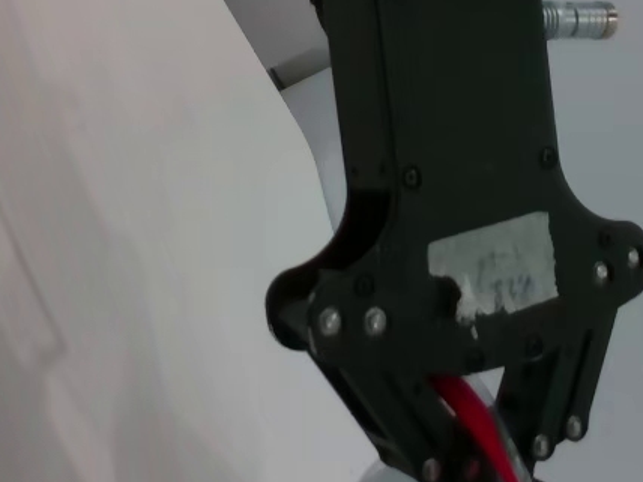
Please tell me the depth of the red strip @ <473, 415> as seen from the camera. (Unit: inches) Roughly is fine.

7

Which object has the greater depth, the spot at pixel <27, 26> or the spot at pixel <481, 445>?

spot at pixel <27, 26>

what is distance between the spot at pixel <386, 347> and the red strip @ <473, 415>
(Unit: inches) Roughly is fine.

1

